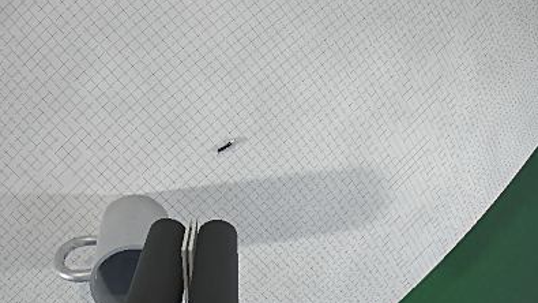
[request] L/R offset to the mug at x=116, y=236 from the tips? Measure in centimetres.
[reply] 7.5 cm to the left
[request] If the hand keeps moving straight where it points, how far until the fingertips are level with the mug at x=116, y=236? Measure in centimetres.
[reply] 14.0 cm
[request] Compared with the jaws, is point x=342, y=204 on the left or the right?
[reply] Right
